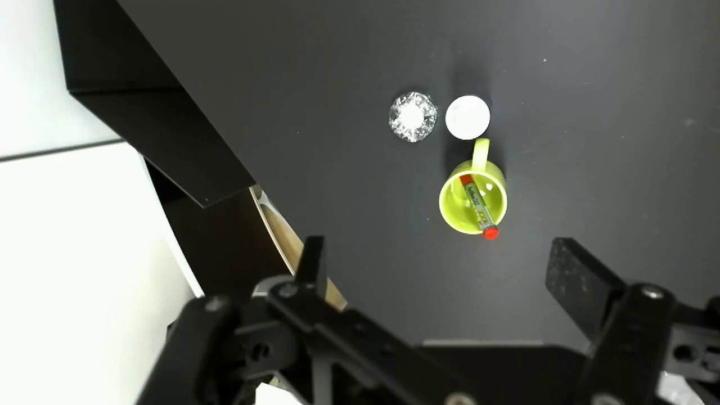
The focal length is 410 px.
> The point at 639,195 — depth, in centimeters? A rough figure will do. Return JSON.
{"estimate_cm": 57}
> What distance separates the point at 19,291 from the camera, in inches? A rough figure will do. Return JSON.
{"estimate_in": 32}
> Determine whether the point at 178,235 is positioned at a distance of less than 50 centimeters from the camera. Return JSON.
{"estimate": false}
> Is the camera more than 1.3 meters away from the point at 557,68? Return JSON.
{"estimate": false}
